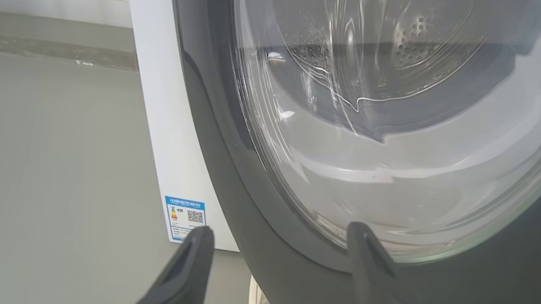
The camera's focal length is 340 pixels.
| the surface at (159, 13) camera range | 0.399 m |
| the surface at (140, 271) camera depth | 0.570 m |
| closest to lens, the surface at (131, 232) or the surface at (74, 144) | the surface at (131, 232) |
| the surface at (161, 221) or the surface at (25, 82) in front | the surface at (161, 221) |
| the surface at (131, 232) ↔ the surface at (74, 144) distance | 0.344 m |
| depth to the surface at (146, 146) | 0.861 m |
